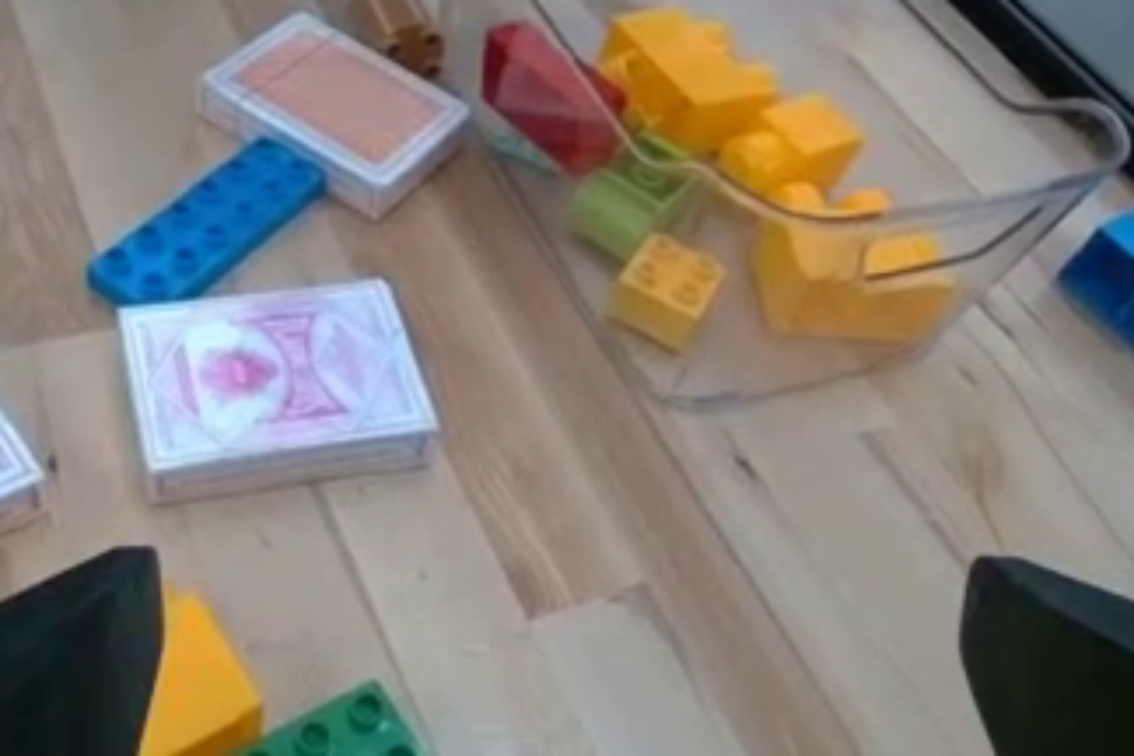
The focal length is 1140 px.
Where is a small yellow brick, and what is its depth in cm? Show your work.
Position in the image: (666, 281)
Edges: (627, 270), (708, 311)
Apparent span = √((708 − 627)² + (311 − 270)²) = 91 px
Actual span ≈ 3.4 cm
Depth = focal length × actual span ÷ apparent span = 1140 × 3.4 ÷ 91 = 42.6 cm
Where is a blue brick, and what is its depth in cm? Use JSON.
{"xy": [257, 190], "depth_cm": 42.8}
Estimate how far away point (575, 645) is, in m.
0.350
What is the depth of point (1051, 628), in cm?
9.3
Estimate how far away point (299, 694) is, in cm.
32.3
